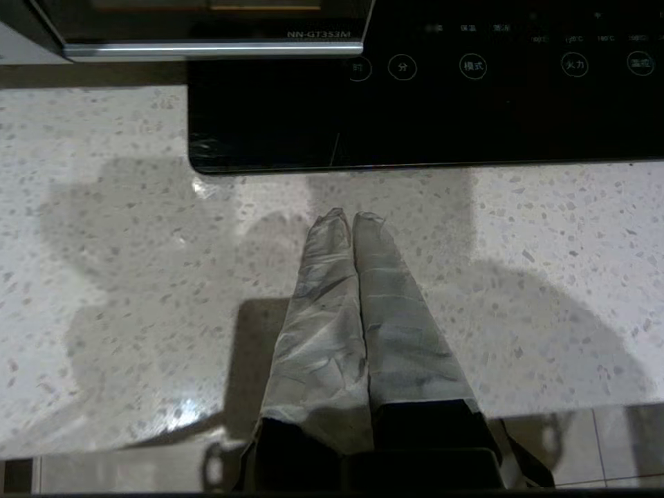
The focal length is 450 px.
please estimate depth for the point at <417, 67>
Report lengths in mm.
About 199 mm from the camera.
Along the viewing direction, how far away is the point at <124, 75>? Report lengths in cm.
Around 18.5 cm.
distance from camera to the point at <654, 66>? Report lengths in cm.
Roughly 21.3 cm.
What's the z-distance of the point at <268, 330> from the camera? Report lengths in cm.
Maybe 17.4 cm.
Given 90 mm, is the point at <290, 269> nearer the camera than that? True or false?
False
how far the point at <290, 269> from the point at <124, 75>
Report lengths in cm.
They're about 10.8 cm apart.
